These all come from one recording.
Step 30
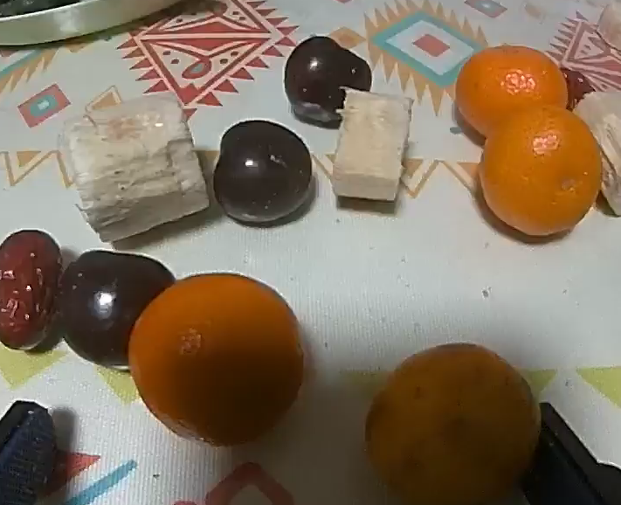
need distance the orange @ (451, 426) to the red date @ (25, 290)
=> 3.8 inches
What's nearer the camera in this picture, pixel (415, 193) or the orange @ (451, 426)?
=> The orange @ (451, 426)
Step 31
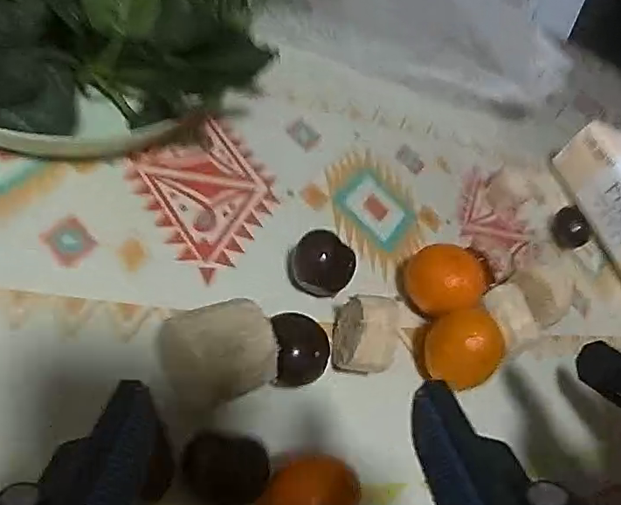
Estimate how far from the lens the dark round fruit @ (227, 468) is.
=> 6.0 inches
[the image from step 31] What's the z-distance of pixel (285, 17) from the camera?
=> 13.2 inches
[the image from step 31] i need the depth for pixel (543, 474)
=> 9.0 inches
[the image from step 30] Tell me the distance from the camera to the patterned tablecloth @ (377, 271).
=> 5.5 inches
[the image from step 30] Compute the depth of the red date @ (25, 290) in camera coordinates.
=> 4.4 inches
